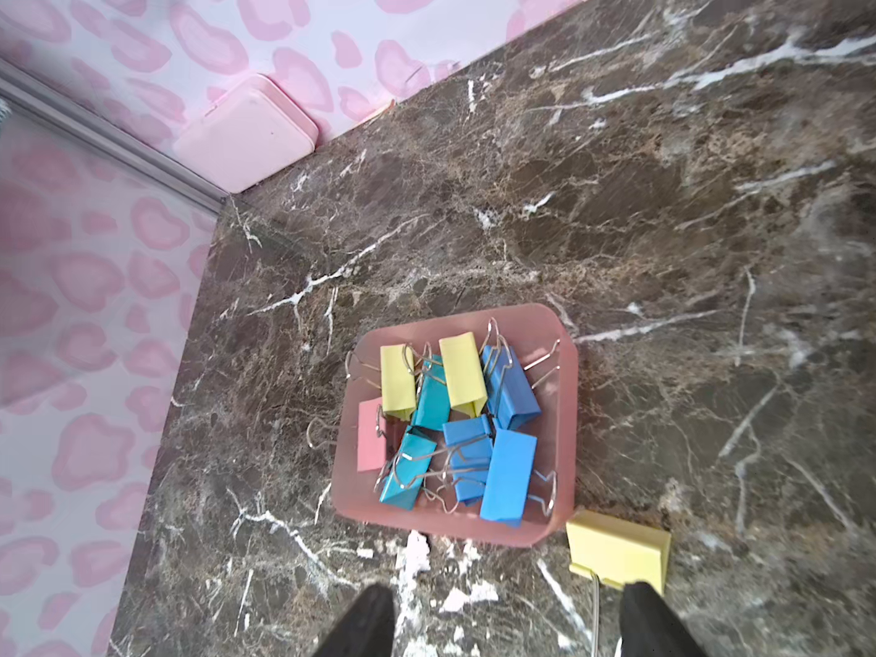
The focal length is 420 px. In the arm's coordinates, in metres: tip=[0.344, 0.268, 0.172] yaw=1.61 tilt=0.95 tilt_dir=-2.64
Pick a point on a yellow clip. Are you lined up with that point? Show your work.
Yellow clip: at (619, 549)
Where the gripper would land if lowered vertically: (650, 569)
Offset right in the picture ≈ -0.015 m
Offset up in the picture ≈ 0.009 m
Picture right, in the arm's axes = (cos(yaw), sin(yaw)) = (cos(1.61), sin(1.61)) = (-0.039, 0.999)
Picture up, in the arm's axes = (-sin(yaw), cos(yaw)) = (-0.999, -0.039)
Move = offset right × picture right + offset up × picture up = -0.015 × (-0.039, 0.999) + 0.009 × (-0.999, -0.039) = (-0.008, -0.015) m
Goal = tip + move = (0.344, 0.268) + (-0.008, -0.015) = (0.336, 0.253) m
Distance to move = √((-0.008)² + (-0.015)²) = 0.017 m
Lined up (within 0.02 m)? 0.017 < 0.02, so yes
